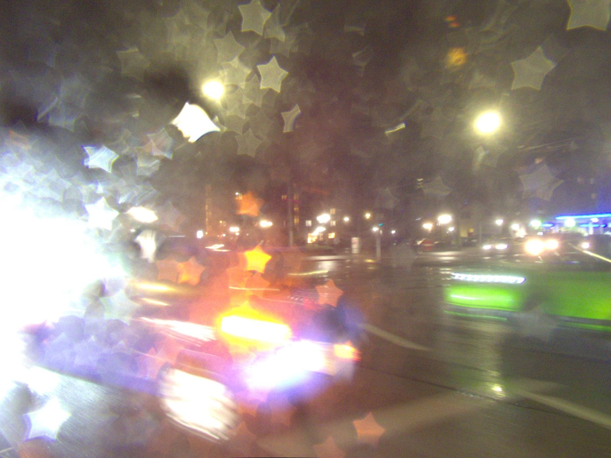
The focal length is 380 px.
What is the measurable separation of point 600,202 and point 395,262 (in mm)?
74123

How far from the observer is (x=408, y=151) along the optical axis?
62.4 m

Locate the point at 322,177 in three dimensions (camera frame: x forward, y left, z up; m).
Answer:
(67.11, -3.02, 8.82)

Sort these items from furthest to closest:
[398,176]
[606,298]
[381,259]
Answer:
[398,176], [381,259], [606,298]

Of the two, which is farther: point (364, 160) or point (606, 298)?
point (364, 160)

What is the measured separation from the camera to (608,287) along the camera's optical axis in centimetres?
467

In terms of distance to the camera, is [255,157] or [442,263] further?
[255,157]

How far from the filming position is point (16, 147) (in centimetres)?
2775

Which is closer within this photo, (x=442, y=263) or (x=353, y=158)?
(x=442, y=263)

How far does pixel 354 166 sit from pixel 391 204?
943 cm

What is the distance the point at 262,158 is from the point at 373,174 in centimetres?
1896

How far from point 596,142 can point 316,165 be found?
3880 centimetres

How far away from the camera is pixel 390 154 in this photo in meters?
64.0

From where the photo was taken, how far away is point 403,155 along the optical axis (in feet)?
216

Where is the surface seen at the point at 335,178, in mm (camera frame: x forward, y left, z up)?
(67786, -5178, 8731)

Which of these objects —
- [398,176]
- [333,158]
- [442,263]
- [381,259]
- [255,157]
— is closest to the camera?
[442,263]

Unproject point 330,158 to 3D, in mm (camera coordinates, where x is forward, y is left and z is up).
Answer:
(76305, -4985, 13697)

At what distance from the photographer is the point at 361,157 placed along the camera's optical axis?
224ft

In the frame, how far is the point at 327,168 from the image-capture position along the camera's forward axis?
67.6 meters

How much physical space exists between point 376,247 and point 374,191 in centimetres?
3087

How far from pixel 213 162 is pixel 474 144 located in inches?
1485

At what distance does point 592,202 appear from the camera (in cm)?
7480

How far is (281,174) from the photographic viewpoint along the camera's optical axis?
66.7 metres
